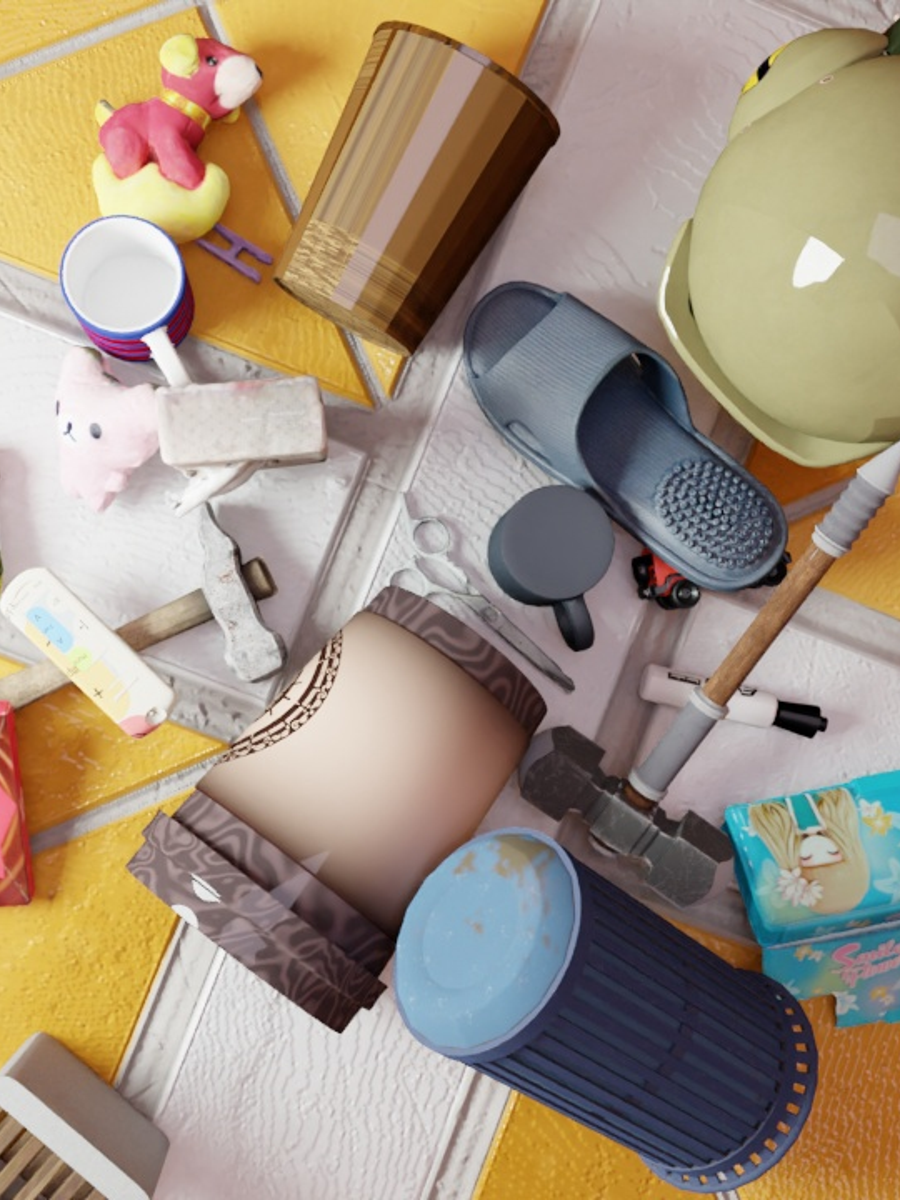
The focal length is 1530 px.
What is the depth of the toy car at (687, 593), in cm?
100.1
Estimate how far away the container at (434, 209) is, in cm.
96.2
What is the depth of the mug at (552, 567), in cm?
97.7
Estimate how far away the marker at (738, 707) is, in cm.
101.1
